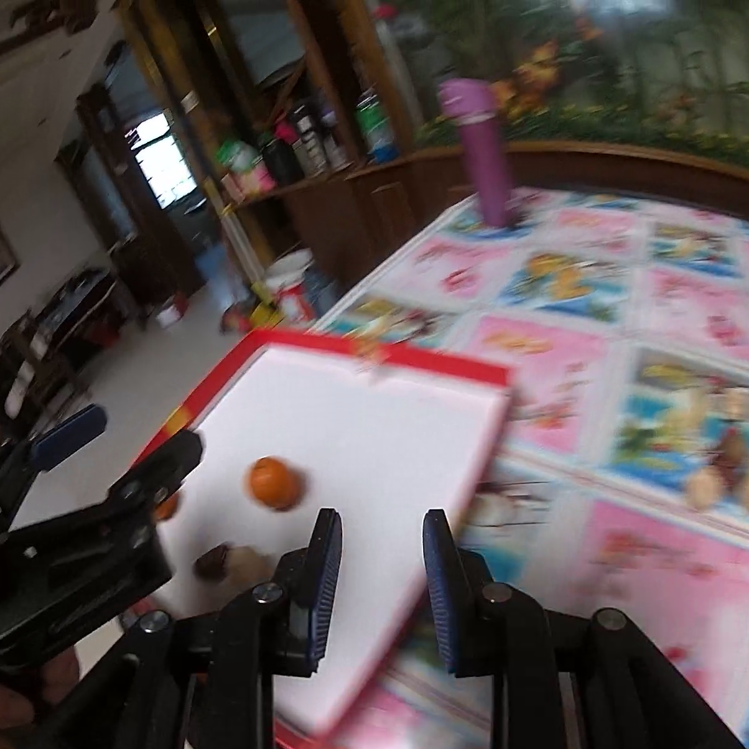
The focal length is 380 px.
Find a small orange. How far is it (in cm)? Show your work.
Location: (273, 484)
Edges: (252, 466), (295, 502)
Size in the image = √((295 - 252)² + (502 - 466)²) = 56 px
Actual size ≈ 3.5 cm
Distance = focal length × actual size / size in the image = 380 × 3.5 / 56 = 23.8 cm
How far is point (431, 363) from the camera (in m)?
0.280
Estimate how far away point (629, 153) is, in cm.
75.0
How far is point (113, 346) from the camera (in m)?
3.142
